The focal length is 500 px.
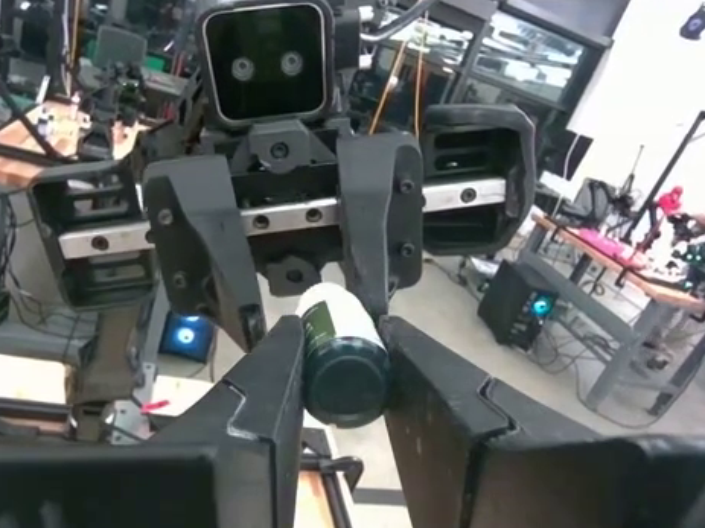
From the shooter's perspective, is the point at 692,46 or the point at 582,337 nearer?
the point at 582,337

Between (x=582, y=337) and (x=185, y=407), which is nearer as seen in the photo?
(x=185, y=407)

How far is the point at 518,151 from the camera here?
19.7 centimetres

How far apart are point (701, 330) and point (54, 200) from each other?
3917 mm

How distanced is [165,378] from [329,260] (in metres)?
0.757

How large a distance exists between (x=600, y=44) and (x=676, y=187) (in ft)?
7.537

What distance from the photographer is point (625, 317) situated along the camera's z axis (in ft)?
10.922

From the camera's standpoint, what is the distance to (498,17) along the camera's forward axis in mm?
5098

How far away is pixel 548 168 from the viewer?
4.445 m

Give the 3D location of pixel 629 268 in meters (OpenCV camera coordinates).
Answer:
(1.670, 0.026, 3.177)

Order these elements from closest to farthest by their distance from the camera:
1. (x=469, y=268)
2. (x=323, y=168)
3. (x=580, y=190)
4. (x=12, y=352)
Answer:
(x=323, y=168)
(x=12, y=352)
(x=580, y=190)
(x=469, y=268)

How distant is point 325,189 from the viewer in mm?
191

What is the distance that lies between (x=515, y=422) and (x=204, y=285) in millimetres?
130

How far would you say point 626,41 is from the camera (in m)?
5.000

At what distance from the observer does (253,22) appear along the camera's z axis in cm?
17.3

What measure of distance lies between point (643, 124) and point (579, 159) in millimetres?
852

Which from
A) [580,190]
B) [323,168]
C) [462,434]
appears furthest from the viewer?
[580,190]

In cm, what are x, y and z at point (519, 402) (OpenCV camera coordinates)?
(2.3, 1.9, 7.2)

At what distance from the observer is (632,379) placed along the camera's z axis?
3.350 m

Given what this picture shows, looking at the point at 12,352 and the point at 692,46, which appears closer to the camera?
the point at 12,352

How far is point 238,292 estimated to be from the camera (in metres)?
0.130

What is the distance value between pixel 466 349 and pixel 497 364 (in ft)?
0.691

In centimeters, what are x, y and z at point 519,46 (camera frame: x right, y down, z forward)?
(166.8, -219.0, 512.3)
